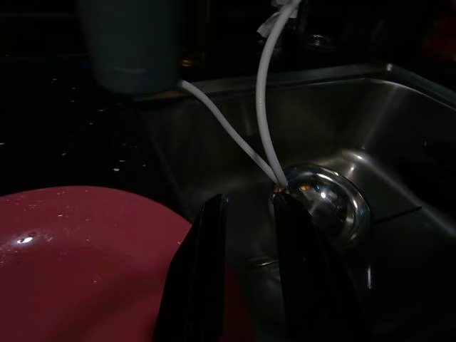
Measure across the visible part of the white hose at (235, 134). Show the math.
True span ≈ 16.6 cm
Opposite edges: (182, 80), (274, 173)
Apparent span = sqrt((274 - 182)^2 + (173 - 80)^2) = 131 px
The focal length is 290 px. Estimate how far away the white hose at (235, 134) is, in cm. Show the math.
Depth = focal length * true span / apparent span = 290 * 16.6 / 131 = 36.7 cm
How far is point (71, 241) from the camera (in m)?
0.19
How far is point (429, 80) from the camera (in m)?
0.58
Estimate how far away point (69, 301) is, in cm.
16.1
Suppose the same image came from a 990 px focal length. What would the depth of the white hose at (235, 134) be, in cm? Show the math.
Depth = focal length * true span / apparent span = 990 * 16.6 / 131 = 125.5 cm
